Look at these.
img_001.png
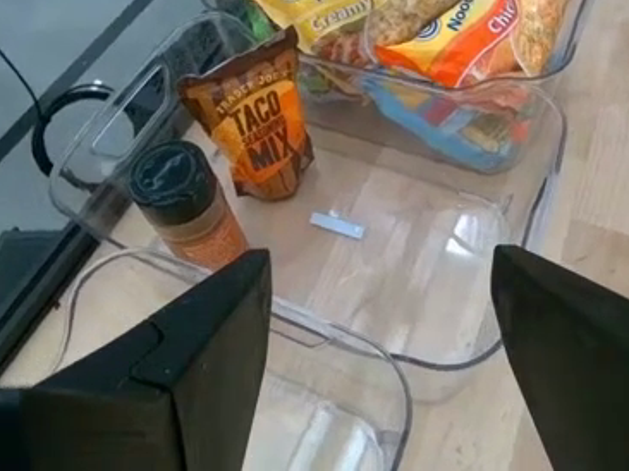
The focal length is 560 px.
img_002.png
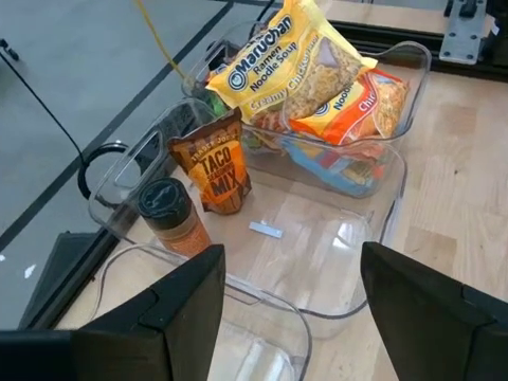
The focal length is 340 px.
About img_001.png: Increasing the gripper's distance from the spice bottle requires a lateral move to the right.
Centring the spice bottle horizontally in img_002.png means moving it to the right.
